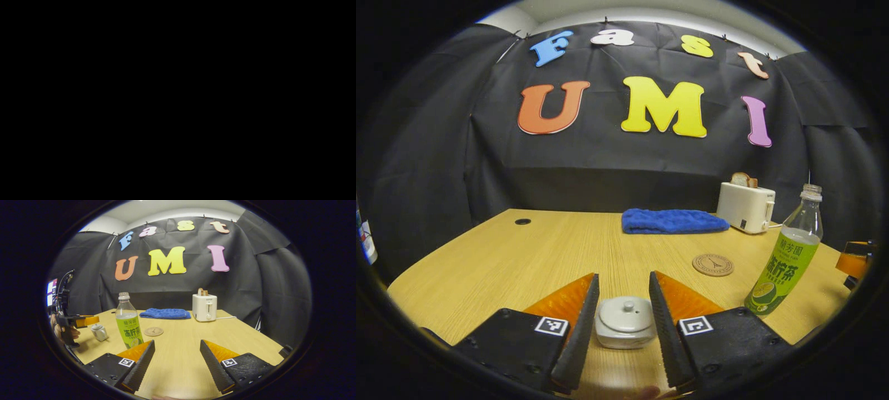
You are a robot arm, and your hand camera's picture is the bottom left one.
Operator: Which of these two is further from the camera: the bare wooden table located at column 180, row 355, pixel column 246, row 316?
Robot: Pixel column 246, row 316
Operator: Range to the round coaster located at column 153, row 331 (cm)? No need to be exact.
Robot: Approx. 38 centimeters
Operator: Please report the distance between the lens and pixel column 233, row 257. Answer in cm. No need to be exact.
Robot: Approx. 62 centimeters
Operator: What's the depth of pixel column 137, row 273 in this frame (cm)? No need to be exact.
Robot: Approx. 81 centimeters
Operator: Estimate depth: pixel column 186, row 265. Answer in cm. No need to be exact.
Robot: Approx. 72 centimeters
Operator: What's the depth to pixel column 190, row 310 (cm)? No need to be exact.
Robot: Approx. 76 centimeters
